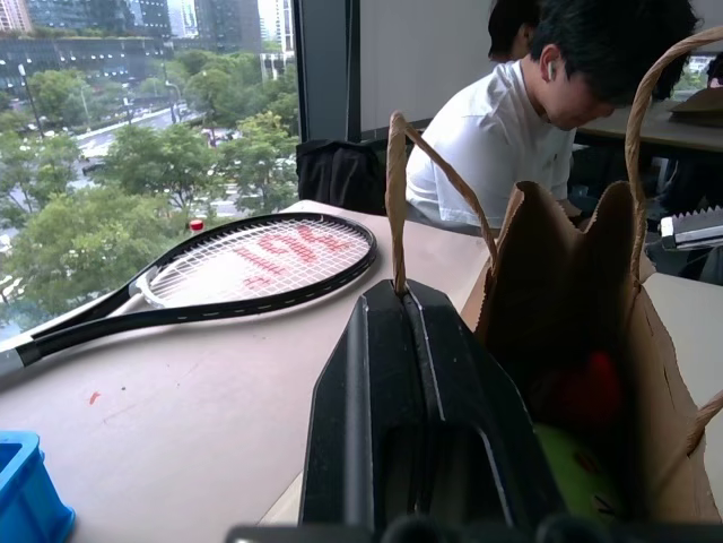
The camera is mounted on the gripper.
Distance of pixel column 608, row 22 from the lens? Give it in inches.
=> 26.1 in
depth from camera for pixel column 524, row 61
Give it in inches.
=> 33.2 in
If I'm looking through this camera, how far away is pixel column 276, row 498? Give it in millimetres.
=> 321 mm
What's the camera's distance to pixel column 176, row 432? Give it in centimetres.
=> 37.2 cm
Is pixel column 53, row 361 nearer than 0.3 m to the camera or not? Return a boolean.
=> False
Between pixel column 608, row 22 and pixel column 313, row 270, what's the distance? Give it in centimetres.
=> 57.3 cm
